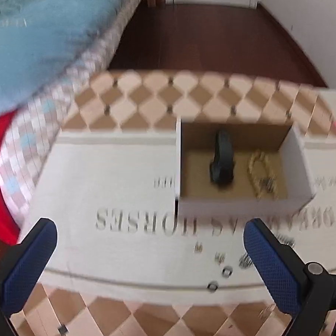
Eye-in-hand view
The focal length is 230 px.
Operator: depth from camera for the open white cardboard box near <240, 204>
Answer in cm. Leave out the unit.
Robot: 25.6
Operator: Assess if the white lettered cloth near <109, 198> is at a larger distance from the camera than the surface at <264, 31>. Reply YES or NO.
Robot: NO.
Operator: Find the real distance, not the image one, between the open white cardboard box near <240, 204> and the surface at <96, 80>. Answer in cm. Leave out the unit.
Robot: 40.6
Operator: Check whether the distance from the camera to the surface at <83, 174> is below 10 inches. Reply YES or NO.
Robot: NO.
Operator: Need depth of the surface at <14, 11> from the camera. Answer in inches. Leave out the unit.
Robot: 26.4
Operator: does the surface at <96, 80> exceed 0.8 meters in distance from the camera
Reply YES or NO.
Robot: NO.
